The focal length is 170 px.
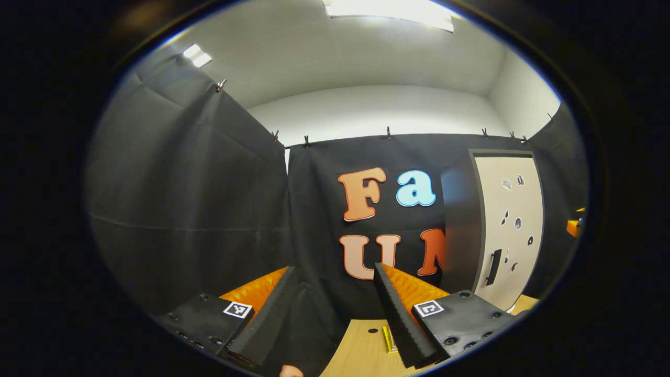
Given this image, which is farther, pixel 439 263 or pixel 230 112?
pixel 439 263

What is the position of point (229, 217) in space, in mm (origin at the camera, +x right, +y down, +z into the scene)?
(-396, 112, 540)

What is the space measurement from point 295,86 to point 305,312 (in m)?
3.004

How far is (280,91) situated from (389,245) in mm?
2795

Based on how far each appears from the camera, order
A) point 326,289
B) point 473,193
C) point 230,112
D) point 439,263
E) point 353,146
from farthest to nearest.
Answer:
point 353,146 > point 326,289 > point 439,263 > point 230,112 > point 473,193

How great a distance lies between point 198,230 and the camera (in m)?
0.386

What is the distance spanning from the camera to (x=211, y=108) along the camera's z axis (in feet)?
1.470

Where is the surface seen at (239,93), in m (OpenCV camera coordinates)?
(-1.560, -1.840, 2.000)

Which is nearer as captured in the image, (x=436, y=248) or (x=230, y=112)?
(x=230, y=112)

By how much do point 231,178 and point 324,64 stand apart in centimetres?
211.5

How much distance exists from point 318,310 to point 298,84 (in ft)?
9.866

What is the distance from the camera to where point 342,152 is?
1.102 metres

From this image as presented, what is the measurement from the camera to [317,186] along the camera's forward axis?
1072 mm

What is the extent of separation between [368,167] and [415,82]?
78.61 inches

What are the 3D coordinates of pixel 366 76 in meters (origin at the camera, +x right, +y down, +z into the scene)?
(0.466, -1.831, 1.793)

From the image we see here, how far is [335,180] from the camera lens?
3.409 ft

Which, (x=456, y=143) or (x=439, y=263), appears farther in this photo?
(x=456, y=143)

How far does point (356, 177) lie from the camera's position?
3.319 feet

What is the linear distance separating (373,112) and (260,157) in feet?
5.222

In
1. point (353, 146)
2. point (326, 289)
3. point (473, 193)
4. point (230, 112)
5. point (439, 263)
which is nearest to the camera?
point (473, 193)

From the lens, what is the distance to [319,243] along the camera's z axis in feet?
3.203

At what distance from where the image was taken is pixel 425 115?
5.234ft

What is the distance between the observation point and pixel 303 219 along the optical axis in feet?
3.341
